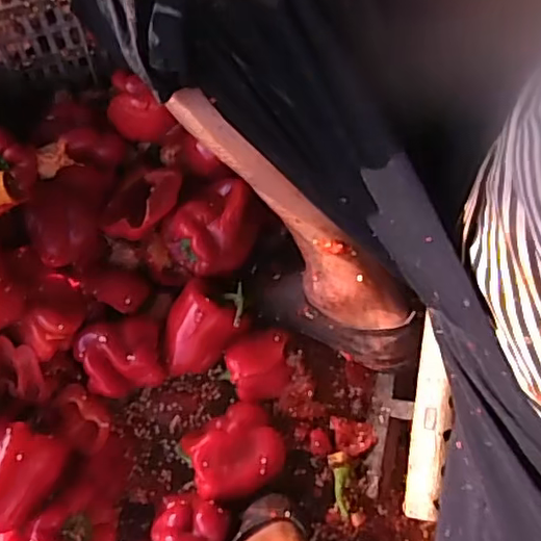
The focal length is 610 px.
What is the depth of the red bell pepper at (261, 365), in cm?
63.2
